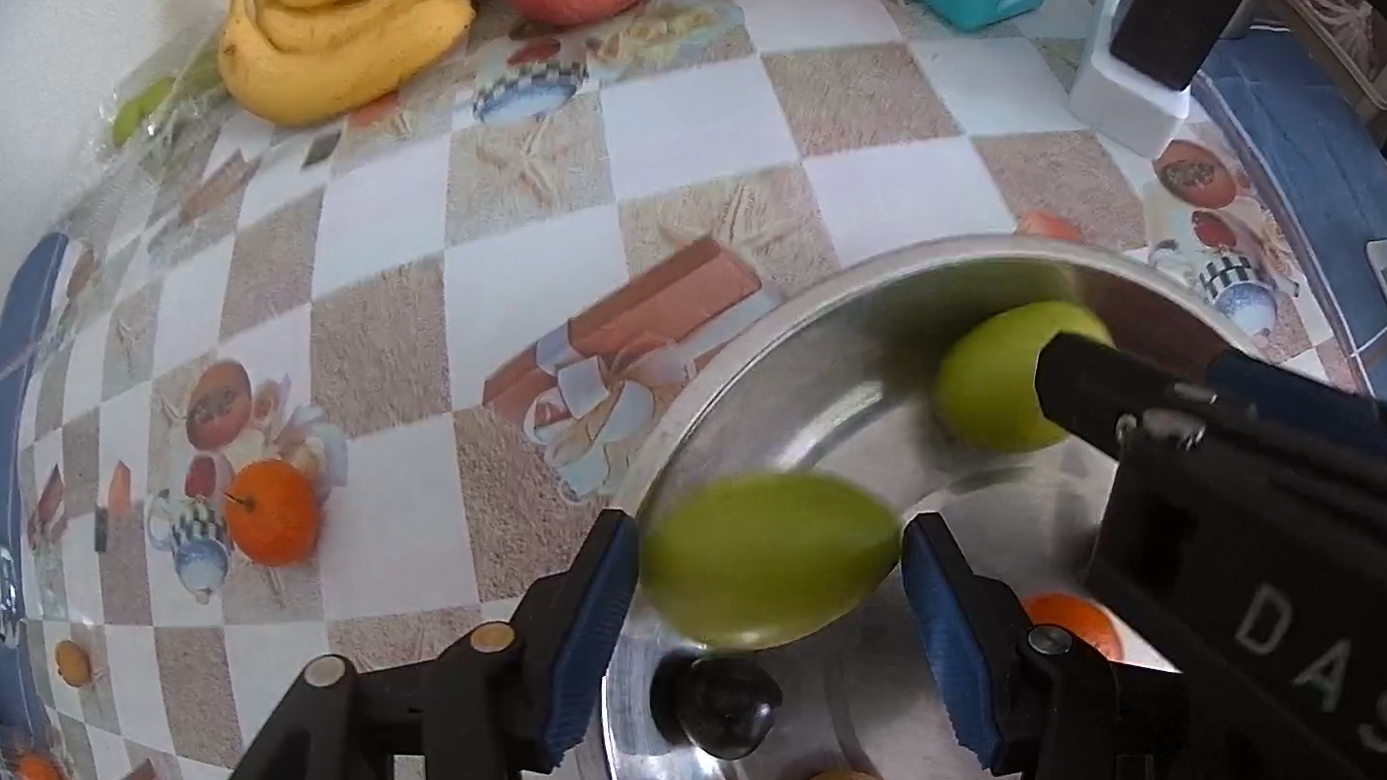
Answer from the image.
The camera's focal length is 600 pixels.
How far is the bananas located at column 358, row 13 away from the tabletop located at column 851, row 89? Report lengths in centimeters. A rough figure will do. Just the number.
26
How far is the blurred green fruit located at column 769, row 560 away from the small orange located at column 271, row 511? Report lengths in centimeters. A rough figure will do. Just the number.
16
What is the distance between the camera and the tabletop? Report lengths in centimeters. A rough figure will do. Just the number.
22
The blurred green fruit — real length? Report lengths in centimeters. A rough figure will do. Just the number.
5
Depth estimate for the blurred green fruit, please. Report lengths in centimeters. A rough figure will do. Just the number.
10
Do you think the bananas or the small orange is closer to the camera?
small orange
